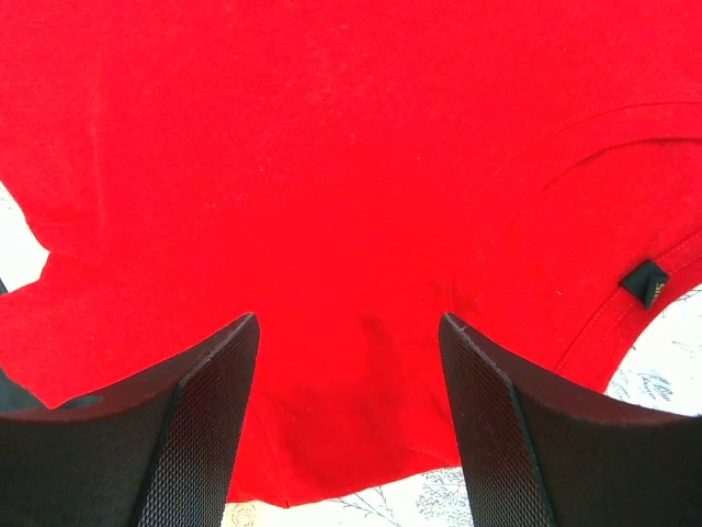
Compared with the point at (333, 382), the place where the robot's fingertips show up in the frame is higher.
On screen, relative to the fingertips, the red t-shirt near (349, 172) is higher.
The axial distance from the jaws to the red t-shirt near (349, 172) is 4.0in.
